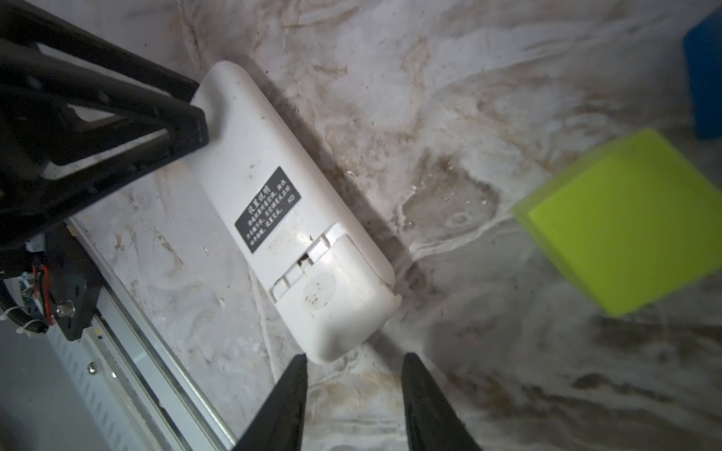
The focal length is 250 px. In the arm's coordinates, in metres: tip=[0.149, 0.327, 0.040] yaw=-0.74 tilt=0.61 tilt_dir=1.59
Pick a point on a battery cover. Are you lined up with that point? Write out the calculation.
Battery cover: at (336, 288)
Going straight down, the gripper lands at: (375, 338)
Gap right in the image ≈ -0.008 m
Gap up in the image ≈ 0.027 m
Image right, in the arm's axes = (cos(yaw), sin(yaw)) = (cos(-0.74), sin(-0.74)) = (0.738, -0.674)
Image up, in the arm's axes = (-sin(yaw), cos(yaw)) = (0.674, 0.738)
Move = gap right · image right + gap up · image up = -0.008 · (0.738, -0.674) + 0.027 · (0.674, 0.738) = (0.012, 0.025) m
New position = tip + move = (0.149, 0.327) + (0.012, 0.025) = (0.161, 0.352) m
Length of the move = √(0.012² + 0.025²) = 0.028 m
Lined up (within 0.02 m)? 0.028 ≥ 0.02, so no
